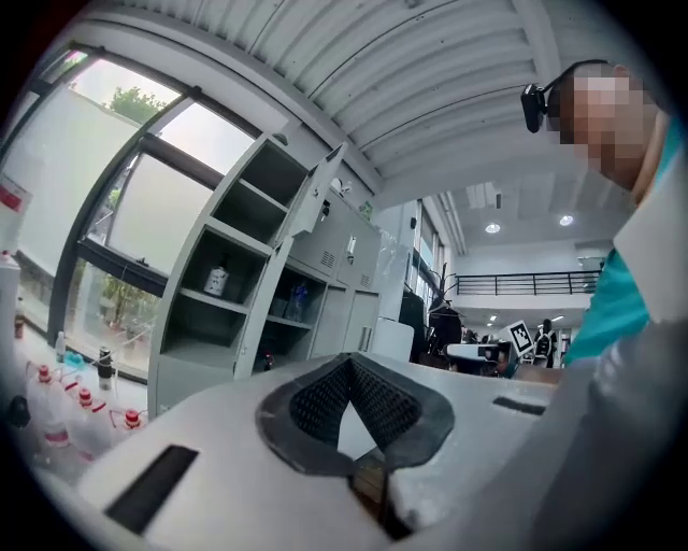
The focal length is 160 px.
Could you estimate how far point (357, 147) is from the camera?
1493mm

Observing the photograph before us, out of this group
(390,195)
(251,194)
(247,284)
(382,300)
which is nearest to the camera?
(251,194)

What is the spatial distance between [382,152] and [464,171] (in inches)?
33.98

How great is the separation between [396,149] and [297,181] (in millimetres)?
1319

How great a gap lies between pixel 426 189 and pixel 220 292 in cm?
191.1

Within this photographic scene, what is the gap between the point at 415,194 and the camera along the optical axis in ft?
5.286

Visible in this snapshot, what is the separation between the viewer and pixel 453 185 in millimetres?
1336

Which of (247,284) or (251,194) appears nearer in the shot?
(251,194)

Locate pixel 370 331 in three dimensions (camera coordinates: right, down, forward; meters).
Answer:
(0.097, 0.228, 0.608)

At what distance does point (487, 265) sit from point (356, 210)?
6.664 metres

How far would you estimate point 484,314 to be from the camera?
4872mm

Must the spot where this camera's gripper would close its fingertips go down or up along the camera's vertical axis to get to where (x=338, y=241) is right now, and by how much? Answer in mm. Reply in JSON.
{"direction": "up", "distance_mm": 214}

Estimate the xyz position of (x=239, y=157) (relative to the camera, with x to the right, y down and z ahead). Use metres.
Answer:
(-0.910, -0.995, 1.067)

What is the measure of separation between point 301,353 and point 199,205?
3.971 feet

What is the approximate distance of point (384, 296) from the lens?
1.098 m

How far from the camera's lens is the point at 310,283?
2.571 feet

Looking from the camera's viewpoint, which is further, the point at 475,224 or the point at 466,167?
the point at 475,224

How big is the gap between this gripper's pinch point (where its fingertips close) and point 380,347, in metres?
0.844

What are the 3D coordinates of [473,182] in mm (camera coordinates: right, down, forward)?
(1227, -876, 1194)

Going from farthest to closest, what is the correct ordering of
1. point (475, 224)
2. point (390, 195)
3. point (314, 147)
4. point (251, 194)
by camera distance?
point (475, 224) > point (390, 195) > point (314, 147) > point (251, 194)

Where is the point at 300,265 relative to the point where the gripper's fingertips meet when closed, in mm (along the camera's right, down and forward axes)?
(-191, -88, 538)

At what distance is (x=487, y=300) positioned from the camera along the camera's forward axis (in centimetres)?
489.2

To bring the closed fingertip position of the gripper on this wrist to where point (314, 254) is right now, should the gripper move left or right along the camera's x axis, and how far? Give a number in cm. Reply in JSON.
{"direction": "left", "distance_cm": 14.3}

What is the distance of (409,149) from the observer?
4.479 feet

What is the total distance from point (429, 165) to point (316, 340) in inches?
75.11

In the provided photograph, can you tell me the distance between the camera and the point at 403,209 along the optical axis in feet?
8.099

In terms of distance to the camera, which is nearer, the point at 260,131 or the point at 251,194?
the point at 251,194
